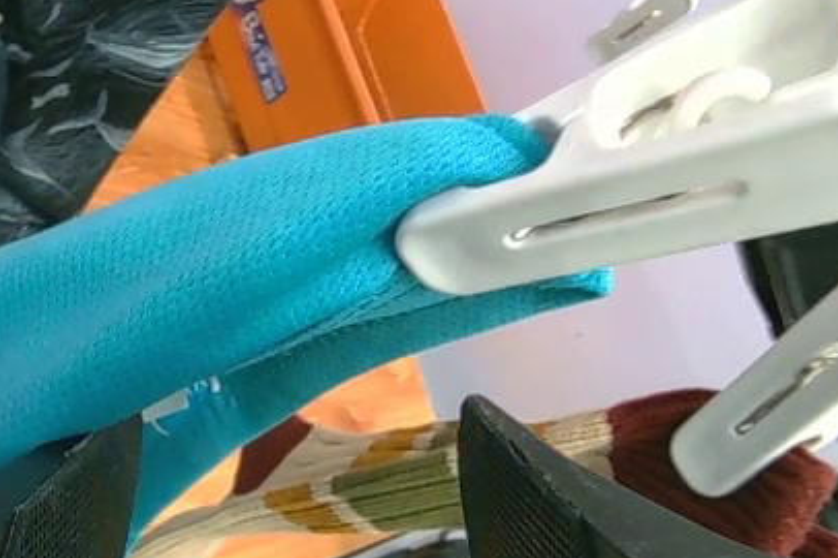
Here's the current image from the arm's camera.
In which direction, right or left, would the clipped teal sock at pixel (238,288) travel across the frame if it were taken away from the middle?
Answer: Left
Of the white clip at pixel (812,158) or the clipped teal sock at pixel (238,288), which one would someone be wrong to call the one on the left in this photo?
Answer: The white clip
After turning this image 90 degrees to the left, is the white clip at pixel (812,158) in the bottom or top half?
Answer: Top
